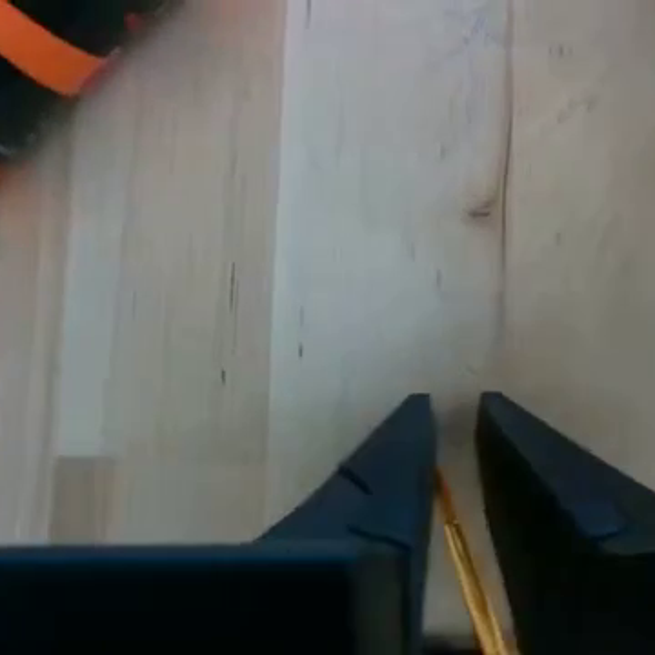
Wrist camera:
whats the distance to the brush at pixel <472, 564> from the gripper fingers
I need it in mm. Straight-line range from the fingertips to the brush at pixel <472, 564>: 25 millimeters.
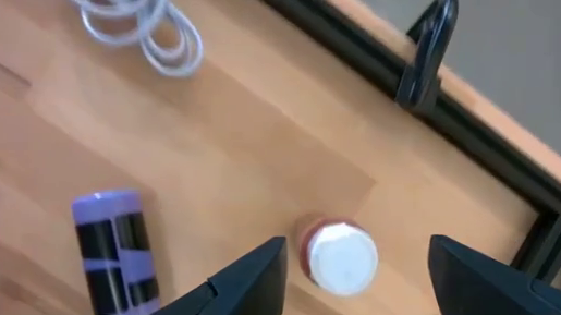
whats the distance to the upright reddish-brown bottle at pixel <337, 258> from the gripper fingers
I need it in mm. Straight-line range from the fingertips to the upright reddish-brown bottle at pixel <337, 258>: 31 millimeters.
